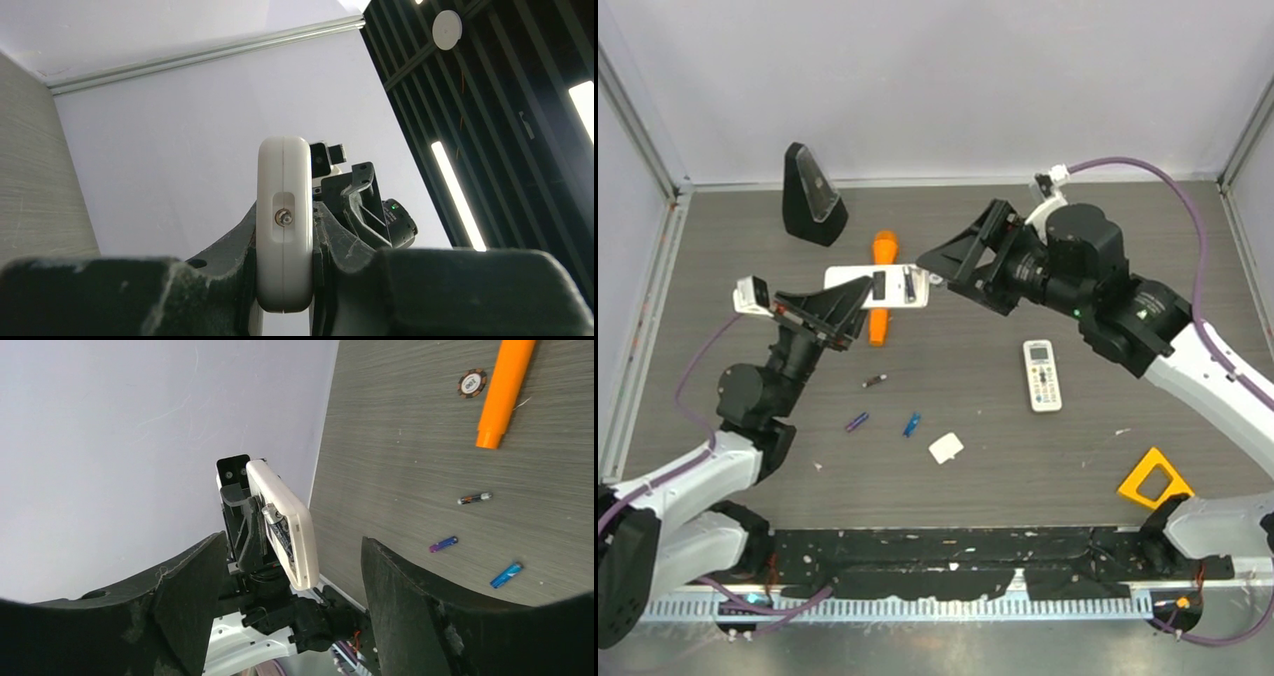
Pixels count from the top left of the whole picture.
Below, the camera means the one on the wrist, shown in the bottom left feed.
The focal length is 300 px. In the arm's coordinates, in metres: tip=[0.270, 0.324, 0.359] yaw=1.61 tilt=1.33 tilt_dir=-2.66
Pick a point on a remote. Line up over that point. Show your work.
Remote: pixel (291, 514)
Spot straight below the gripper: (575, 556)
Offset right in the image ≈ -0.005 m
Offset up in the image ≈ 0.015 m
Image right, in the arm's axes = (cos(yaw), sin(yaw)) = (cos(1.61), sin(1.61)) = (-0.039, 0.999)
Image up, in the arm's axes = (-sin(yaw), cos(yaw)) = (-0.999, -0.039)
Move = offset right · image right + offset up · image up = -0.005 · (-0.039, 0.999) + 0.015 · (-0.999, -0.039) = (-0.015, -0.006) m
Target = tip + move = (0.270, 0.324) + (-0.015, -0.006) = (0.255, 0.318) m
Distance to move = √((-0.015)² + (-0.006)²) = 0.016 m
Already lined up (within 0.02 m)? 0.016 < 0.02, so yes
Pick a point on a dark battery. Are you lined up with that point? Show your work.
Dark battery: pixel (276, 525)
Spot straight below the gripper: (575, 556)
Offset right in the image ≈ -0.026 m
Offset up in the image ≈ 0.012 m
Image right, in the arm's axes = (cos(yaw), sin(yaw)) = (cos(1.61), sin(1.61)) = (-0.039, 0.999)
Image up, in the arm's axes = (-sin(yaw), cos(yaw)) = (-0.999, -0.039)
Move = offset right · image right + offset up · image up = -0.026 · (-0.039, 0.999) + 0.012 · (-0.999, -0.039) = (-0.011, -0.026) m
Target = tip + move = (0.270, 0.324) + (-0.011, -0.026) = (0.259, 0.298) m
Distance to move = √((-0.011)² + (-0.026)²) = 0.028 m
Lined up (within 0.02 m)? 0.028 ≥ 0.02, so no
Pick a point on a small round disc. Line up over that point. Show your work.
Small round disc: pixel (472, 383)
Spot straight below the gripper: (575, 556)
Offset right in the image ≈ -0.076 m
Offset up in the image ≈ 0.243 m
Image right, in the arm's axes = (cos(yaw), sin(yaw)) = (cos(1.61), sin(1.61)) = (-0.039, 0.999)
Image up, in the arm's axes = (-sin(yaw), cos(yaw)) = (-0.999, -0.039)
Move = offset right · image right + offset up · image up = -0.076 · (-0.039, 0.999) + 0.243 · (-0.999, -0.039) = (-0.240, -0.085) m
Target = tip + move = (0.270, 0.324) + (-0.240, -0.085) = (0.030, 0.239) m
Distance to move = √((-0.240)² + (-0.085)²) = 0.255 m
Already lined up (within 0.02 m)? 0.255 ≥ 0.02, so no
